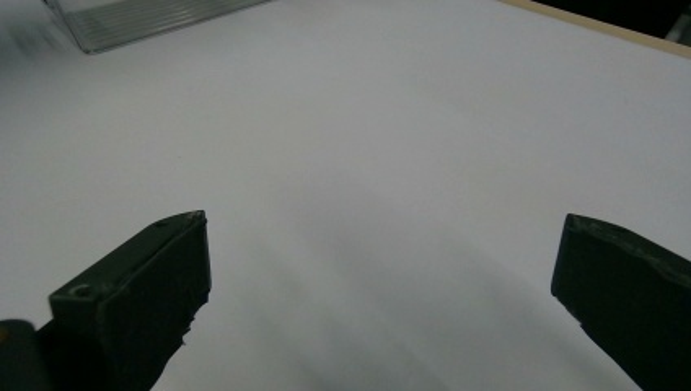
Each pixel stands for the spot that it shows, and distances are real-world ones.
As the crow flies, the point at (352, 142) to the point at (639, 132) is 0.183 meters.
The range from the camera to the point at (352, 142) is 0.216 meters.
Between the point at (17, 83) and the point at (36, 315), the one that comes first in depth is the point at (36, 315).
Looking through the camera, the point at (181, 15) is about 0.333 meters away.
Between the point at (118, 220) and the point at (276, 145), the one lying at greater depth is the point at (276, 145).
Judging by eye, the point at (639, 132) is 0.223 meters from the camera.
